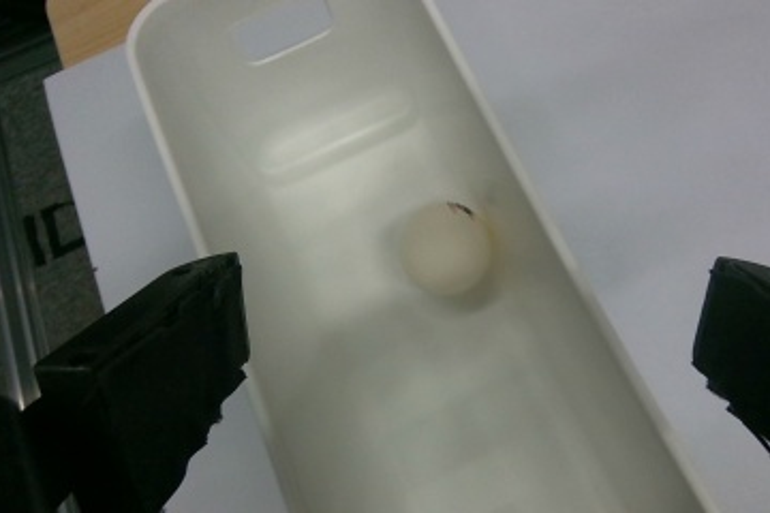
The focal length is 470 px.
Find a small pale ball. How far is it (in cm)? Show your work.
Location: (448, 249)
Edges: (398, 249), (493, 249)
Apparent size = 493 - 398 = 95 px
Real size ≈ 4.5 cm
Depth = focal length * real size / apparent size = 470 * 4.5 / 95 = 22.3 cm
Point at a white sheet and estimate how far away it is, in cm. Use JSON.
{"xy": [700, 137], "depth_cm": 22.7}
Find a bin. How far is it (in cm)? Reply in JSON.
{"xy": [296, 118], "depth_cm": 23.0}
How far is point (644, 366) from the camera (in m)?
0.20
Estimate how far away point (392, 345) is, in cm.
21.5
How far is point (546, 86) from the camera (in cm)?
24.0
